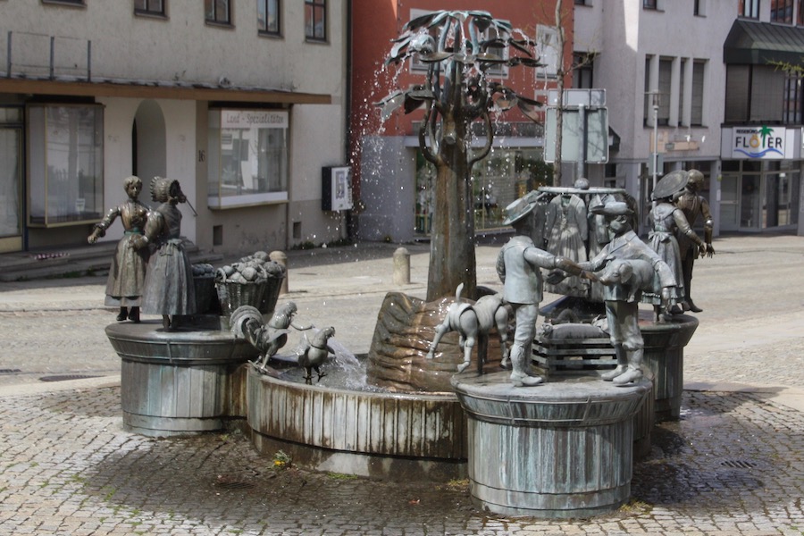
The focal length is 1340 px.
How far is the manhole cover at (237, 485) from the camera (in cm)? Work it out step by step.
Endpoints: (216, 485), (253, 485)
True size ≈ 25.4 cm
Apparent size = 253 - 216 = 37 px
Depth = focal length · true size / apparent size = 1340 · 25.4 / 37 = 919.9 cm
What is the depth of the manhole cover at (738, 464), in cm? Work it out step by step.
Endpoints: (720, 464), (756, 464)
True size ≈ 26.1 cm
Apparent size = 756 - 720 = 36 px
Depth = focal length · true size / apparent size = 1340 · 26.1 / 36 = 971.5 cm
